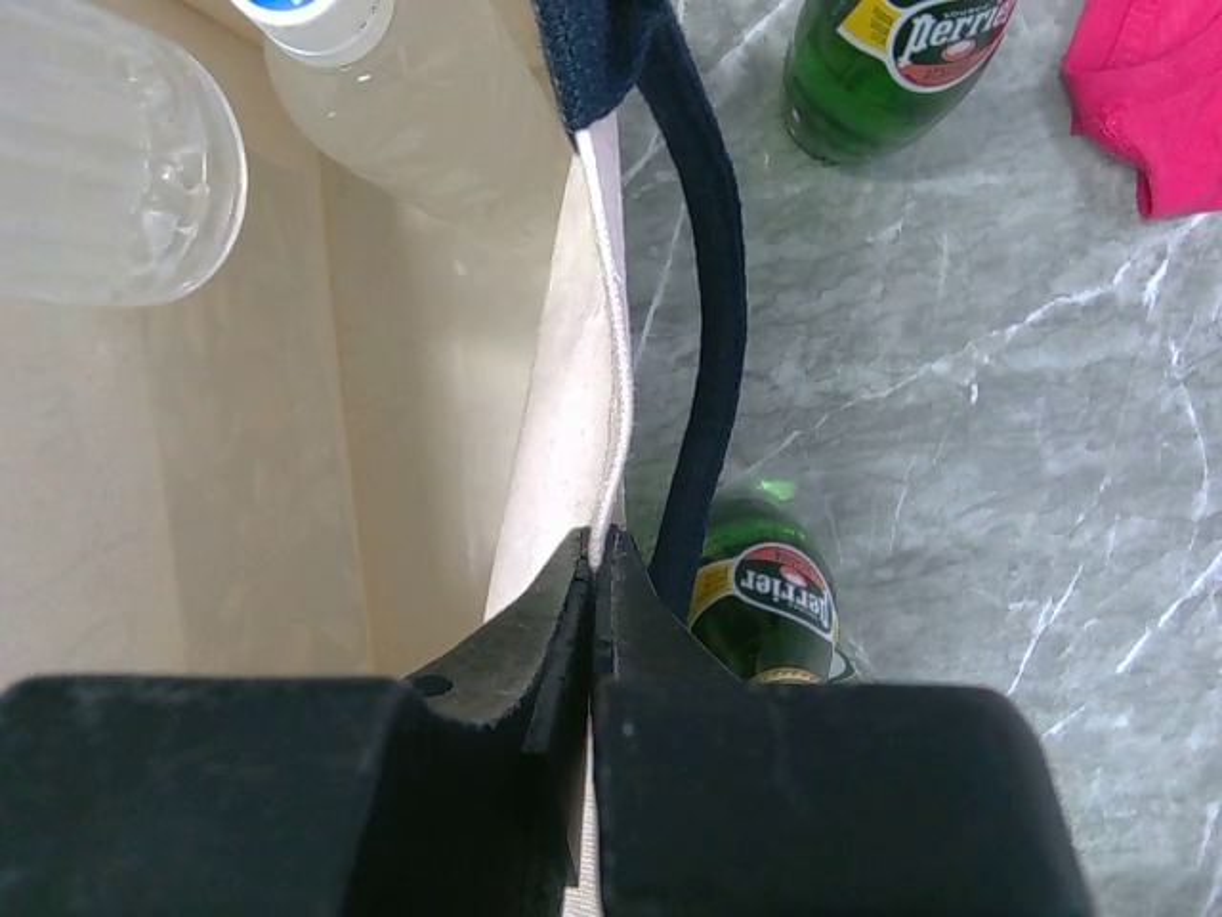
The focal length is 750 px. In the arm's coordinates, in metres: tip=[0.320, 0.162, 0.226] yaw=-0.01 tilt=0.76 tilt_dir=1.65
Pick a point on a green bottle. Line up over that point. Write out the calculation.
Green bottle: pixel (760, 612)
Where the gripper would land: (657, 440)
Offset right in the picture ~ 0.040 m
Offset up in the picture ~ -0.040 m
Picture right, in the arm's axes = (cos(yaw), sin(yaw)) = (cos(-0.01), sin(-0.01)) = (1.000, -0.010)
Picture up, in the arm's axes = (-sin(yaw), cos(yaw)) = (0.010, 1.000)
Move = offset right * picture right + offset up * picture up = 0.040 * (1.000, -0.010) + (-0.040) * (0.010, 1.000) = (0.040, -0.040) m
Target = tip + move = (0.320, 0.162) + (0.040, -0.040) = (0.360, 0.122) m
Distance to move = sqrt(0.040**2 + (-0.040)**2) = 0.057 m
Already lined up (within 0.02 m)? 0.057 >= 0.02, so no
